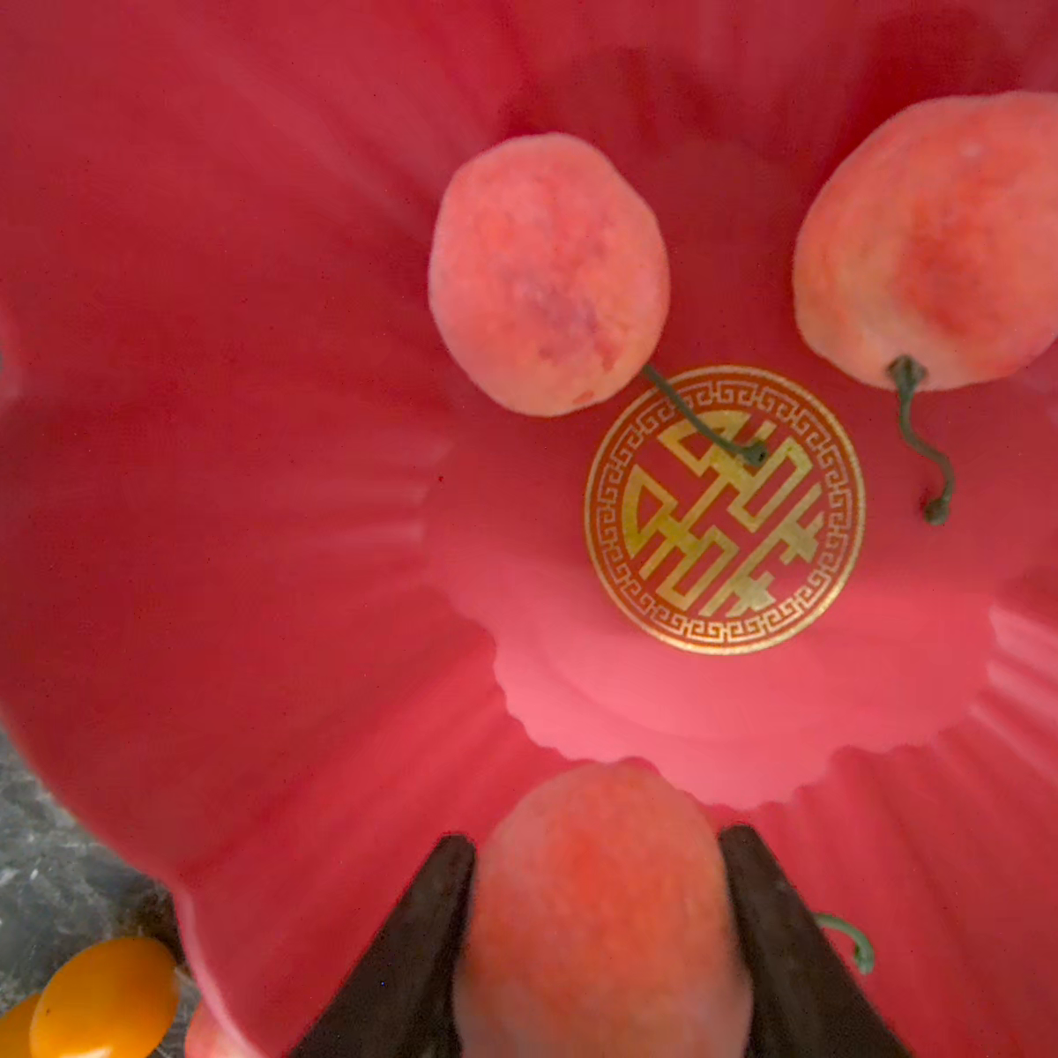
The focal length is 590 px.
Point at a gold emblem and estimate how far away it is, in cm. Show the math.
Pixel: (723, 507)
Opposite edges: (725, 364), (725, 654)
Apparent size = 654 - 364 = 290 px
Real size ≈ 6.0 cm
Depth = focal length * real size / apparent size = 590 * 6.0 / 290 = 12.2 cm
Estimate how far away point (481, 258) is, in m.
0.089
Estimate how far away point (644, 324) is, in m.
0.095
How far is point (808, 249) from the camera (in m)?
0.096
